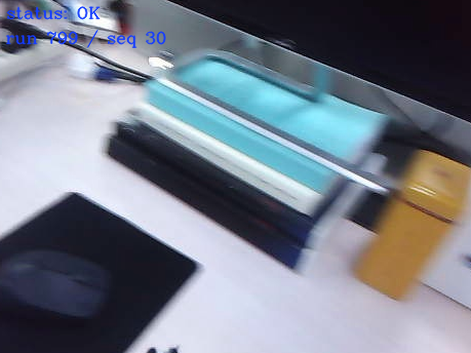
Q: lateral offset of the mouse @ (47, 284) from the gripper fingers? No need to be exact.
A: 128 millimeters left.
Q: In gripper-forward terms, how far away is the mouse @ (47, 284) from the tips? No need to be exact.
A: 221 millimeters.
